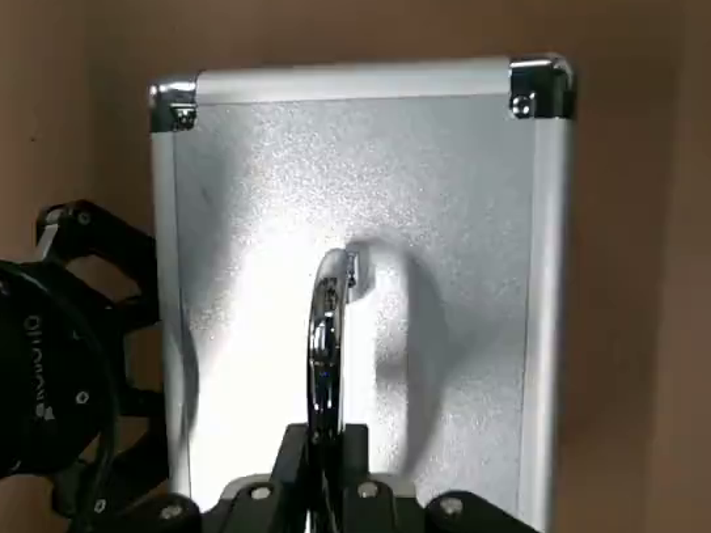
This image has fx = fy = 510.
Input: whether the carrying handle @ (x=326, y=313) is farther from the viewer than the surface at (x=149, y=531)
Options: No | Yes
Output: Yes
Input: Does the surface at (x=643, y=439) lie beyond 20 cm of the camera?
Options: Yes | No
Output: Yes
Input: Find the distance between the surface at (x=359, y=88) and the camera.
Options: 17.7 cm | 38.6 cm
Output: 17.7 cm
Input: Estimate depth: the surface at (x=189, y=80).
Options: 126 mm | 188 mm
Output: 188 mm
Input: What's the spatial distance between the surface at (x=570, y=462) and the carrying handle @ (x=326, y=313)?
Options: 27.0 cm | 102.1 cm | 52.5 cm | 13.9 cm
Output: 27.0 cm
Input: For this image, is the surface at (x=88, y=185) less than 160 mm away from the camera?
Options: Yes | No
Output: No
